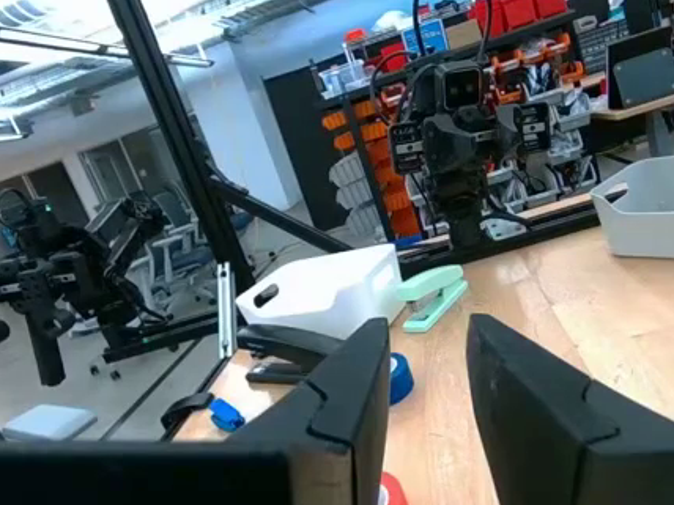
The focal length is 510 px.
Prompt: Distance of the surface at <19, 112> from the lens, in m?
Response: 4.913 meters

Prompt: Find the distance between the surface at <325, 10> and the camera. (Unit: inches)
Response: 193.0 inches

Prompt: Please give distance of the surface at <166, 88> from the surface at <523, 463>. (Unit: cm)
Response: 76.7 centimeters

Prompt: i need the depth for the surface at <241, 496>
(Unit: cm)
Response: 3.7 centimeters

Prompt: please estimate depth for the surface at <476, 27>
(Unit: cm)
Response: 215.9 centimeters

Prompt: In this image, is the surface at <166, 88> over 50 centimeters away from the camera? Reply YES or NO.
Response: YES

